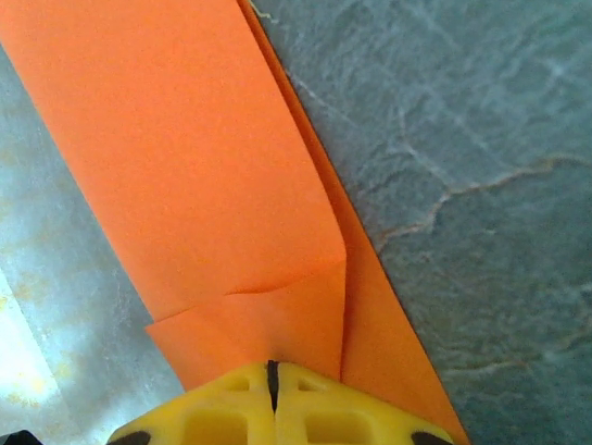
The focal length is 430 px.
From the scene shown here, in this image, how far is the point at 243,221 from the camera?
8.1 cm

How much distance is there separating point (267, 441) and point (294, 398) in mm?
13

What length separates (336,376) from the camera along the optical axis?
0.079 metres

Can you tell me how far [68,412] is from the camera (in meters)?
0.647

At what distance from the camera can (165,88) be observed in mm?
83

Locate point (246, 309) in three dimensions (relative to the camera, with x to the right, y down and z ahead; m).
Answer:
(-0.011, 0.019, 0.091)

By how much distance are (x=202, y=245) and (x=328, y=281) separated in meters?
0.039

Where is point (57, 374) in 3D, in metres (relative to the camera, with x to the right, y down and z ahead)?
(-0.314, 0.200, 0.541)

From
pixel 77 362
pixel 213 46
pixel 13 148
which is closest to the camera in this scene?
pixel 213 46

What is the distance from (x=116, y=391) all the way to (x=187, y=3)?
249 mm

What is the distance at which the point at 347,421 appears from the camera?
7.2 centimetres

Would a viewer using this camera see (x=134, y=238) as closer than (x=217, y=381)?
No

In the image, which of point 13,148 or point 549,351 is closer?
point 549,351

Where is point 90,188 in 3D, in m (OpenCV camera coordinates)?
(-0.068, -0.011, 0.137)

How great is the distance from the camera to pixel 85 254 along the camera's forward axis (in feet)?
0.612

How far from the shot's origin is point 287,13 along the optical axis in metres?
0.057

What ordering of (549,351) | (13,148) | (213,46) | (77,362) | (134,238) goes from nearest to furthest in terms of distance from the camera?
(549,351)
(213,46)
(134,238)
(13,148)
(77,362)

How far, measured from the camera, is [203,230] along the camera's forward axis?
94 mm

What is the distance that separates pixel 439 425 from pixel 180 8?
0.079 metres

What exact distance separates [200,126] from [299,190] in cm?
2.6

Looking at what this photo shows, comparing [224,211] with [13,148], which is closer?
[224,211]

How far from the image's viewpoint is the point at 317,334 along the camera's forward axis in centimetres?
7.7

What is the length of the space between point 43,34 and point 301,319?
0.357 ft
